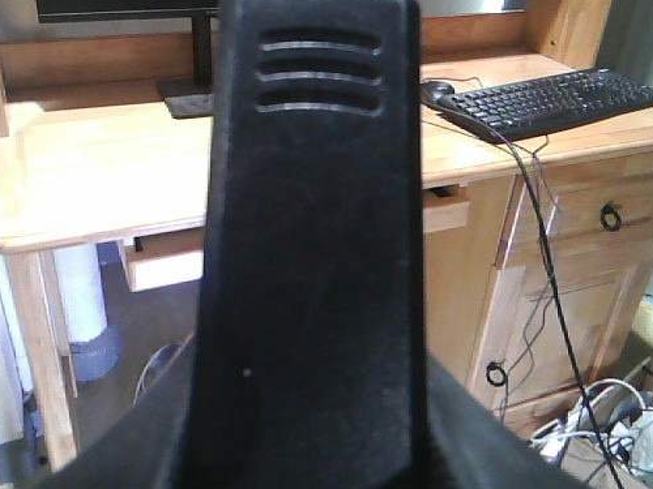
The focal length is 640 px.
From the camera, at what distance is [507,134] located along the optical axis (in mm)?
1052

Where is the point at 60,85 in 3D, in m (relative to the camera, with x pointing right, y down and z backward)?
(-0.491, -0.295, -1.164)

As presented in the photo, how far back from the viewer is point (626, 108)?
120.1 centimetres

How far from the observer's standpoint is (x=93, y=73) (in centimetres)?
118.2

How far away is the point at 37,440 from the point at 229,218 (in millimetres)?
1454

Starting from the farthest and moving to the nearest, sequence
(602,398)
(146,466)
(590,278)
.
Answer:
(602,398), (590,278), (146,466)

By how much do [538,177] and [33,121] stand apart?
0.824 meters

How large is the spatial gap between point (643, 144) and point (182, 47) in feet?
2.795

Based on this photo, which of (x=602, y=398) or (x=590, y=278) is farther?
(x=602, y=398)

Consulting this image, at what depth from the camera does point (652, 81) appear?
1.715 metres

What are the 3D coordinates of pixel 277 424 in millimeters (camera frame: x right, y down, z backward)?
(-7, 25, -92)

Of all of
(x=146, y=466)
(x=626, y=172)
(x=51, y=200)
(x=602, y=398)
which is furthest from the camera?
(x=602, y=398)

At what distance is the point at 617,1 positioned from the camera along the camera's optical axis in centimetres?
175.6

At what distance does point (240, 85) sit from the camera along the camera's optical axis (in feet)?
0.341

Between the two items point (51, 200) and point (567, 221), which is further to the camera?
point (567, 221)

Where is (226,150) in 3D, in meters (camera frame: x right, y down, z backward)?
(-0.016, -0.015, -0.101)

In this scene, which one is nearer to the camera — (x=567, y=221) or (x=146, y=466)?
(x=146, y=466)

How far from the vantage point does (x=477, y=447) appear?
8.3cm

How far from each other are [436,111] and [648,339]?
1.034m

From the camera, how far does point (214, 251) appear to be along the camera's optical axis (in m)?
0.098

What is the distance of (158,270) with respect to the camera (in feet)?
2.768

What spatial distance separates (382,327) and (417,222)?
0.017m

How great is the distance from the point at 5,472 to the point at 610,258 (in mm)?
1262
